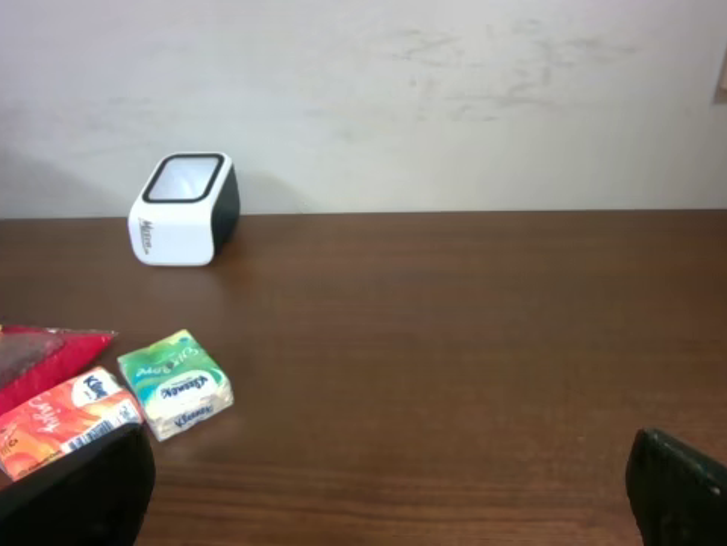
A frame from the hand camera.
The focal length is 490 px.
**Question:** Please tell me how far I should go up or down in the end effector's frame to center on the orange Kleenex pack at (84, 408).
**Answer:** down: 13.5 centimeters

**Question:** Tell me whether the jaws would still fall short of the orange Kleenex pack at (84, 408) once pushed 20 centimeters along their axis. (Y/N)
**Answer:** N

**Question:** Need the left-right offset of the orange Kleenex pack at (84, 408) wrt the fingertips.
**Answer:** left: 19.2 centimeters

